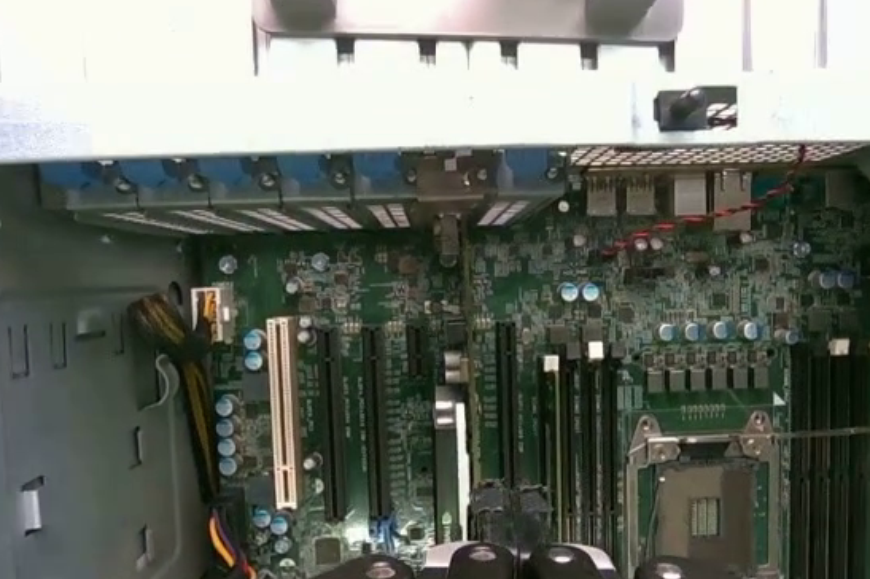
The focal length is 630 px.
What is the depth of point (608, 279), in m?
0.297
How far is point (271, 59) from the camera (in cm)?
29.8
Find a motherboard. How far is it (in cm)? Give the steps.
Pixel: (589, 371)
Endpoints: (215, 382), (866, 382)
Apparent size = 866 - 215 = 651 px
True size ≈ 31.1 cm
Distance from the camera = focal length × true size / apparent size = 630 × 31.1 / 651 = 30.1 cm
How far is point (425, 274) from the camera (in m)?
0.292
